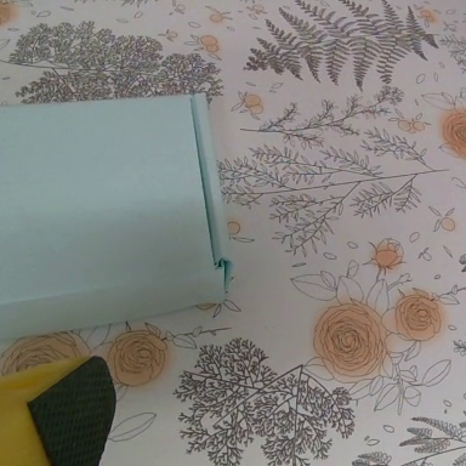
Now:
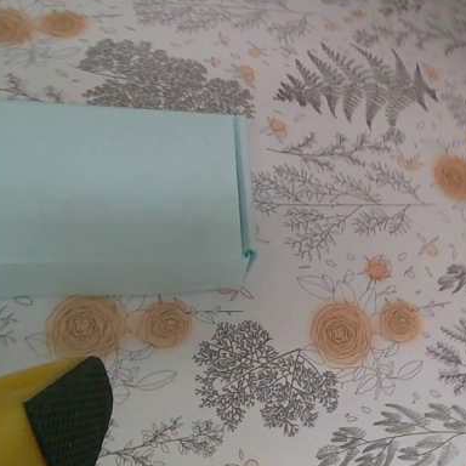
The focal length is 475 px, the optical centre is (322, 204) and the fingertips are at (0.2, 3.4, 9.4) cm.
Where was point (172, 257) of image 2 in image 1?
[128, 281]
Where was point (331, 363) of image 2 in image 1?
[341, 377]
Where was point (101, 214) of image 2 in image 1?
[35, 238]
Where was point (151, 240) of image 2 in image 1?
[99, 263]
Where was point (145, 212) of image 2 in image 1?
[89, 229]
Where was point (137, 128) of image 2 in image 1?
[78, 125]
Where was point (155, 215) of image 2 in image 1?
[103, 230]
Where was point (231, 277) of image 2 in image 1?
[208, 290]
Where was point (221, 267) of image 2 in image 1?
[193, 282]
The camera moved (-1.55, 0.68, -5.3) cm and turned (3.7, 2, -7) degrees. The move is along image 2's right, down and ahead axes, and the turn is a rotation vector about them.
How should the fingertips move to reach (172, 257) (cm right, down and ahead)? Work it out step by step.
Same point in image 1: (128, 281)
Lens distortion: small
Without the rotation = (128, 281) rotated by (-3.7, -2, 7) degrees = (96, 288)
Shift in x = 96 − 172 = -76 px
Pixels from centre = 96 − 322 = -226 px
Depth = (focal length × move right − pixels from centre × move ahead) / shift = (475 × (-1.55) − (-226) × (-5.3)) / (-76) = (-736.25 − 1197.8) / (-76) = -1934.05 / (-76) = 25.4 cm
Right of the camera = (x − centre x) × depth / focal length = (172 − 322) × 25.4 / 475 = -8.0 cm
Down from the camera = (y − centre y) × depth / focal length = (257 − 204) × 25.4 / 475 = 2.8 cm
Offset = (right, down, depth) − fingertips = (-8.0, 2.8, 25.4) − (0.2, 3.4, 9.4) = (-8.2, -0.6, 16.0) cm
Between the fingers? no
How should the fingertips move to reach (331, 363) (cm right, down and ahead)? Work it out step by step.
Same point in image 1: (341, 377)
Lens distortion: small
Without the rotation = (341, 377) rotated by (-3.7, -2, 7) degrees = (301, 413)
Shift in y = 413 − 363 = 50 px
Pixels from centre = 413 − 204 = 209 px
Depth = (focal length × move down − pixels from centre × move ahead) / shift = (475 × 0.68 − 209 × (-5.3)) / 50 = (323 − (-1107.7)) / 50 = 1430.7 / 50 = 28.6 cm
Right of the camera = (x − centre x) × depth / focal length = (331 − 322) × 28.6 / 475 = 0.5 cm
Down from the camera = (y − centre y) × depth / focal length = (363 − 204) × 28.6 / 475 = 9.6 cm
Offset = (right, down, depth) − fingertips = (0.5, 9.6, 28.6) − (0.2, 3.4, 9.4) = (0.3, 6.2, 19.2) cm
Between the fingers? no
